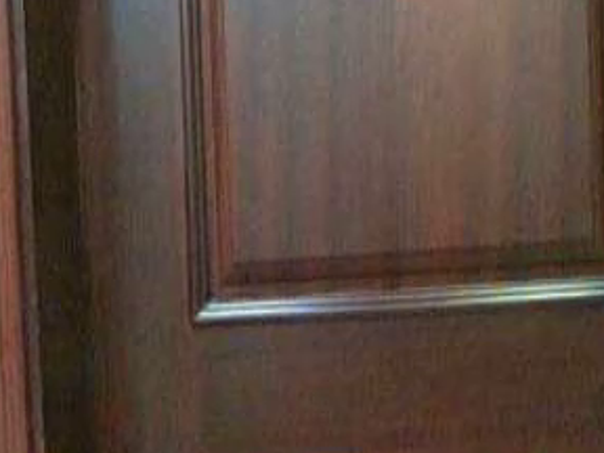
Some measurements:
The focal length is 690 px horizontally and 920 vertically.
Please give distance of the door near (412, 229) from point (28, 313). 369 millimeters
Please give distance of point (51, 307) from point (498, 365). 433 millimeters
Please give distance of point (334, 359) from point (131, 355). 214 millimeters
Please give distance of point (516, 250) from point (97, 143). 437 millimeters
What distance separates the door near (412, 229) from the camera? 676 millimeters
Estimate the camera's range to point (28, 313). 624 millimeters
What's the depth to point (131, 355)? 709 millimeters
